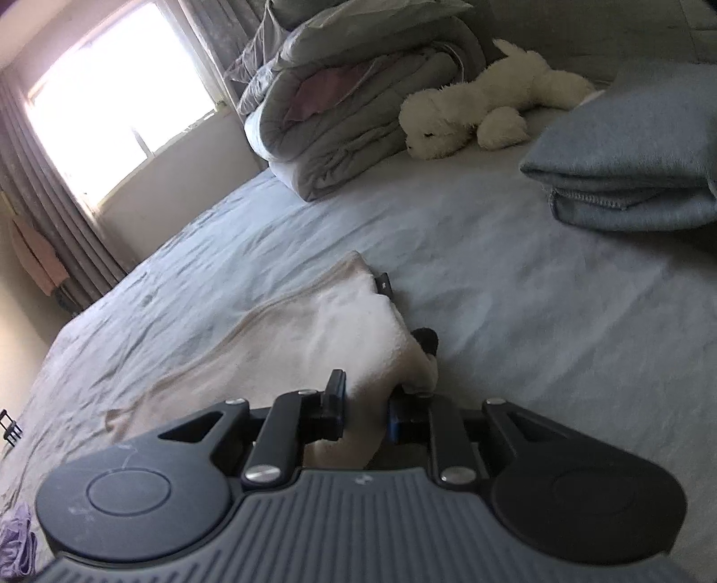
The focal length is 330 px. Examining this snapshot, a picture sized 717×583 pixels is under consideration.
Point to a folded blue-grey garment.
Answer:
(637, 180)

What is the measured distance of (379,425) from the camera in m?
0.117

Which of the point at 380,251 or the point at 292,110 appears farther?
the point at 292,110

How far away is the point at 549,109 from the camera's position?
0.388 m

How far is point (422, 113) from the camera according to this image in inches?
16.68

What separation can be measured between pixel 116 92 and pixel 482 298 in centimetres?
279.0

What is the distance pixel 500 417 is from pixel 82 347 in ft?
3.836

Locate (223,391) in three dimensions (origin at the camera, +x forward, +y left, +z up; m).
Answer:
(0.260, 0.117, -0.081)

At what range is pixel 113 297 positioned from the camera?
1.069 m

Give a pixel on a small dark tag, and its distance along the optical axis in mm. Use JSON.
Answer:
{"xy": [384, 284], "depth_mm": 270}

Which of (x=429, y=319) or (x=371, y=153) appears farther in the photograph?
(x=371, y=153)

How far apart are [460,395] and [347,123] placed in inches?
21.10

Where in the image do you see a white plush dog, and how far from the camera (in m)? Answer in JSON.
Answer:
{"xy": [480, 117], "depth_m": 0.396}

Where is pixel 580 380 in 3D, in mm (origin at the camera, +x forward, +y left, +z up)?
(141, -113, -43)

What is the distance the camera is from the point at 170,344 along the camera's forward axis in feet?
1.373

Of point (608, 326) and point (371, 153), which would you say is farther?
point (371, 153)

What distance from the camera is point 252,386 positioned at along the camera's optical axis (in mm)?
248

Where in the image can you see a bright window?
[121,94]

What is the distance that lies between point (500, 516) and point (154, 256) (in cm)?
144.9

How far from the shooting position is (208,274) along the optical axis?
1.865 feet

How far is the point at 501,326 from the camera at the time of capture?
0.197 m
